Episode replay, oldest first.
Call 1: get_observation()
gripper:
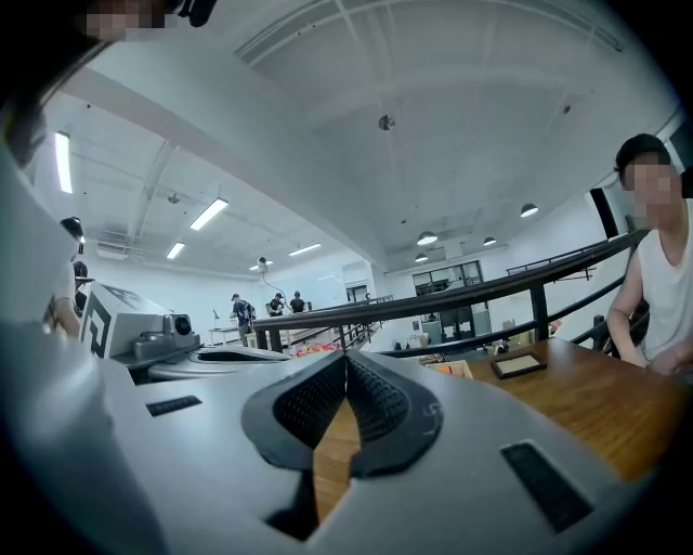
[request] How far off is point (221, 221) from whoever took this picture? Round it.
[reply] 358 centimetres.
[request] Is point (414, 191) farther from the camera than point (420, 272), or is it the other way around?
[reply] Point (420, 272).
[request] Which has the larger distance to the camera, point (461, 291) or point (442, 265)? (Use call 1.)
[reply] Point (442, 265).
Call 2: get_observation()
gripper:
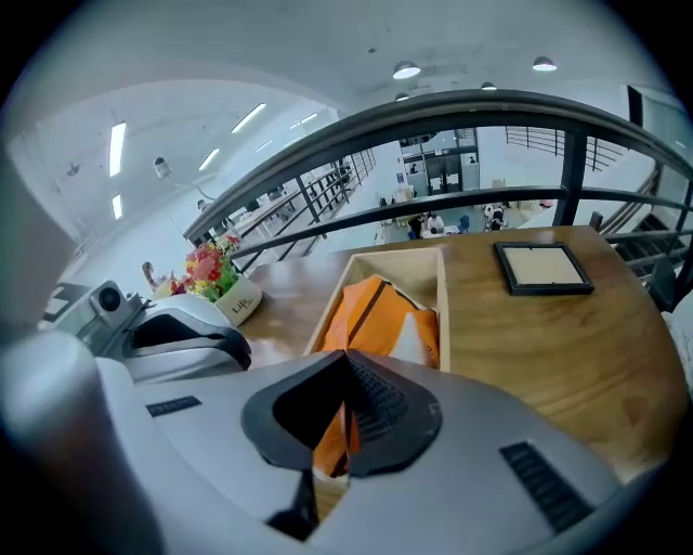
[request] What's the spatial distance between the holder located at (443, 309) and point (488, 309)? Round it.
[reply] 12 centimetres.
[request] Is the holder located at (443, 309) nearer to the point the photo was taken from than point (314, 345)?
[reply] Yes.
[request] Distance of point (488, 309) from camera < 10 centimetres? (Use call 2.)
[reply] No.
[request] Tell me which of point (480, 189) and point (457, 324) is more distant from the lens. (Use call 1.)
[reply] Point (457, 324).
